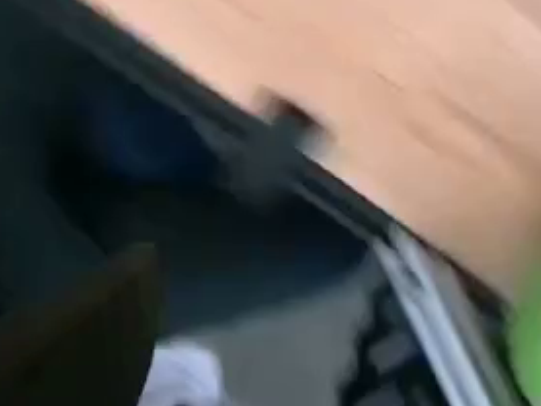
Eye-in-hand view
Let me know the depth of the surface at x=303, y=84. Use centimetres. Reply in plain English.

Measured from the camera, the surface at x=303, y=84 is 24.5 centimeters away.

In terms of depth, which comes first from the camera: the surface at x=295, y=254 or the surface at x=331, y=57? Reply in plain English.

Of the surface at x=295, y=254 and the surface at x=331, y=57, nearest the camera position is the surface at x=331, y=57.

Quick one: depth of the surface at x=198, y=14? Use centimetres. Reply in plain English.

The surface at x=198, y=14 appears at a camera distance of 24.1 centimeters.

